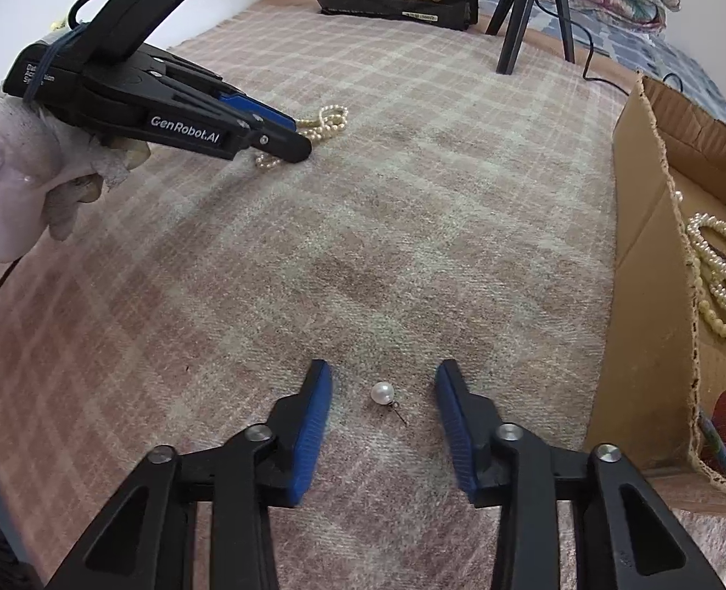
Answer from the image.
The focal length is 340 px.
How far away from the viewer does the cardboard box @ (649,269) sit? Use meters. 0.090 meters
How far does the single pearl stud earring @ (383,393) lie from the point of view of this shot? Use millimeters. 115 millimeters
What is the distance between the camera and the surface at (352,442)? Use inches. 4.4 inches
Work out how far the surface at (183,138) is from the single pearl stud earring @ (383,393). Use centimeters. 12.4 centimeters
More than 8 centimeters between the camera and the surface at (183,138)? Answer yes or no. Yes
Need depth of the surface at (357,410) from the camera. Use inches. 4.6 inches
